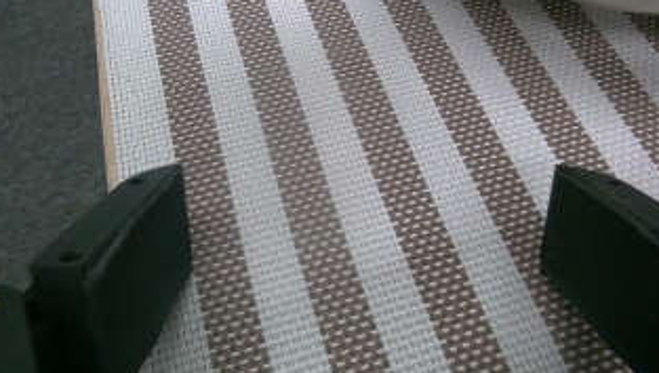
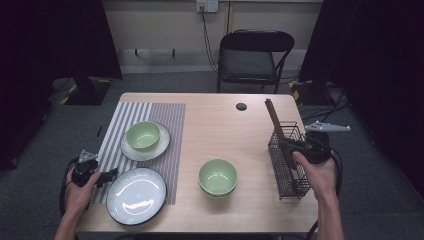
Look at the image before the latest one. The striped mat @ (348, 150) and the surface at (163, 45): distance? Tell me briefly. Around 6.3 cm, point to point.
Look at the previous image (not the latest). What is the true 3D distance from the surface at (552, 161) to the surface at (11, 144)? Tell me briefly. Roughly 99.5 cm in a straight line.
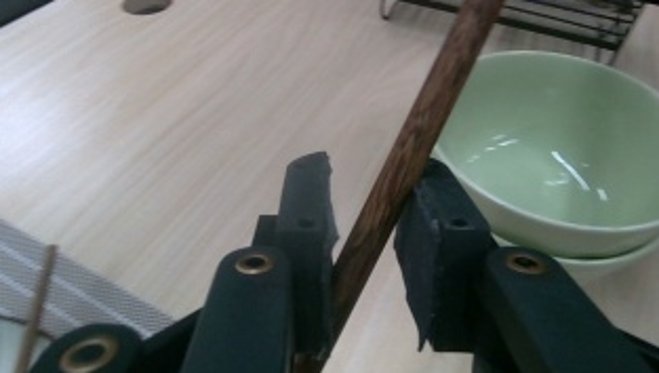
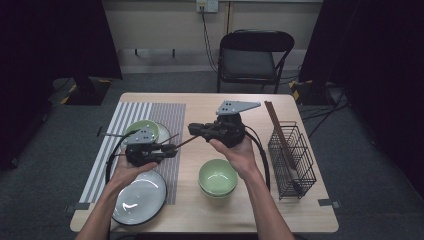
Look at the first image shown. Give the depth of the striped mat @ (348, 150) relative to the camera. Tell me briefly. Estimated at 11.5 cm.
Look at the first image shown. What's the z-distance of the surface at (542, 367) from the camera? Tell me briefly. 9.5 cm.
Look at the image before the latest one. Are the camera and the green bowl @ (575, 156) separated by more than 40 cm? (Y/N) N
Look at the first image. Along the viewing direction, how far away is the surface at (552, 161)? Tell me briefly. 11.5 cm.
